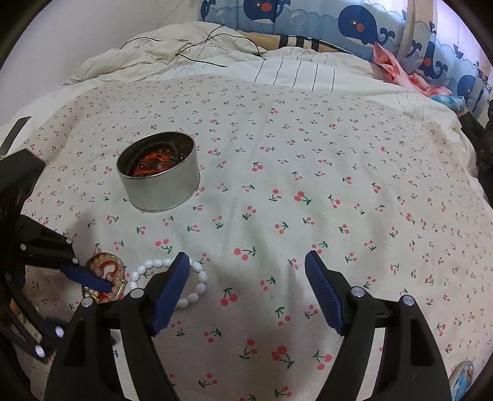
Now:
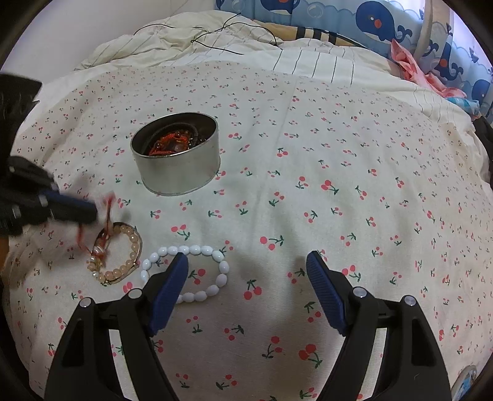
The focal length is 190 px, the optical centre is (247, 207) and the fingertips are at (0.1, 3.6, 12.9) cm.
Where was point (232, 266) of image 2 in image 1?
[210, 276]
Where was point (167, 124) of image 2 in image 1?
[149, 144]
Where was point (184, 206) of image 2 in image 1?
[166, 222]
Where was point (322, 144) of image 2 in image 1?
[297, 155]
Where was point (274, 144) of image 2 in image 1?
[249, 159]
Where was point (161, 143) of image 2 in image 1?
[144, 162]
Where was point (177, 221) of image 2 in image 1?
[160, 236]
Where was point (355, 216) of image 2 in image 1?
[327, 225]
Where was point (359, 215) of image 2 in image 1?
[332, 223]
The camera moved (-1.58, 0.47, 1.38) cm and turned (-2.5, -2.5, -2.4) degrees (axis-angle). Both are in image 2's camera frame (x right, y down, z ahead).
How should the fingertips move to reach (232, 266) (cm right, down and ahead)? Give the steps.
Same point in image 1: (210, 276)
Lens distortion: too large to triangulate
Depth by eye ≈ 13.9 cm
Right of the camera ≈ -1.1 cm
Down from the camera ≈ 4.5 cm
From the fingertips = (right, down, depth) - fingertips = (-1.1, 4.5, 13.9) - (0.1, 3.6, 12.9) = (-1.2, 0.9, 1.0) cm
Between the fingers? maybe
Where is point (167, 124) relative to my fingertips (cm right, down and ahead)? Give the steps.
Same point in image 1: (149, 144)
Lens distortion: too large to triangulate
Depth by eye ≈ 20.7 cm
Right of the camera ≈ -10.0 cm
Down from the camera ≈ -10.4 cm
From the fingertips = (right, down, depth) - fingertips = (-10.0, -10.4, 20.7) - (0.1, 3.6, 12.9) = (-10.1, -14.0, 7.8) cm
Between the fingers? no
